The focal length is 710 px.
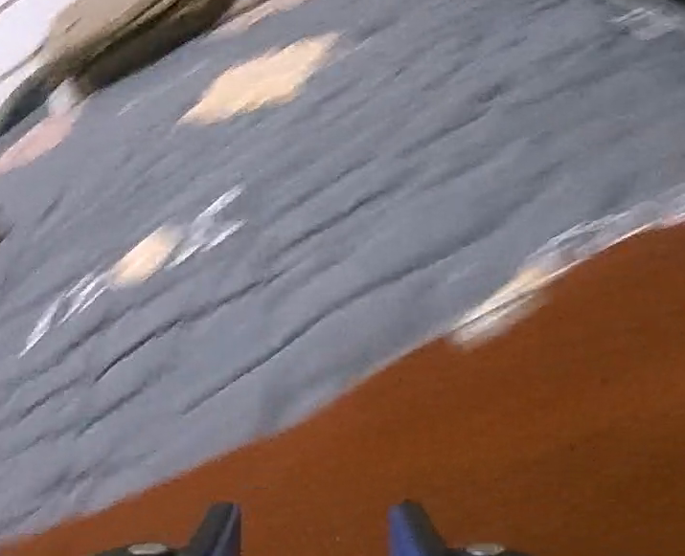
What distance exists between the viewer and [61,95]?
1.454 meters

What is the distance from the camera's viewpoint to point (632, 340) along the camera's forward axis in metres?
0.246

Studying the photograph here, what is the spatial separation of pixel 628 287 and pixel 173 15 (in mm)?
1308

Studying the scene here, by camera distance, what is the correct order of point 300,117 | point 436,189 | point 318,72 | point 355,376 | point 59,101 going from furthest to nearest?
point 59,101 > point 318,72 > point 300,117 > point 436,189 > point 355,376

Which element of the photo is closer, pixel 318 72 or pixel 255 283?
pixel 255 283

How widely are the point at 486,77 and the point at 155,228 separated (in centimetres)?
30.8

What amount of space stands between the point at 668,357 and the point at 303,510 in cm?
14.5

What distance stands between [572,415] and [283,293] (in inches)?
9.01

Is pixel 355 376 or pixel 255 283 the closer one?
pixel 355 376

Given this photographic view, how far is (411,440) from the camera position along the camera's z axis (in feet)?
0.857

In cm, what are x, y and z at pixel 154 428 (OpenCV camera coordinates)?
(-10.4, 8.2, 38.0)

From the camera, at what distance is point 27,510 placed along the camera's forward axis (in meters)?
0.366

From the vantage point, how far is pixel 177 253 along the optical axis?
1.777ft

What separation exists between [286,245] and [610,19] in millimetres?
327

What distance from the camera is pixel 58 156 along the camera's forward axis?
1.112 meters

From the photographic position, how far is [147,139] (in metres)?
0.902

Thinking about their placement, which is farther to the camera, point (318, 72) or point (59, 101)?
point (59, 101)

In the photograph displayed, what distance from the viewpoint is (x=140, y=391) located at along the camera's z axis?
417mm

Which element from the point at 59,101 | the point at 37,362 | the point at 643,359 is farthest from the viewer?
the point at 59,101

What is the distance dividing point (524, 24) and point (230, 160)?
302mm

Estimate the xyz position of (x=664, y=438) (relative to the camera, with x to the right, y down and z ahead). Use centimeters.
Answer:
(10.5, 5.0, 21.1)

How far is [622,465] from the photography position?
0.211 m

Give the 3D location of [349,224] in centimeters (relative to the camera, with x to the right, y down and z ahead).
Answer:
(0.4, -3.4, 45.5)
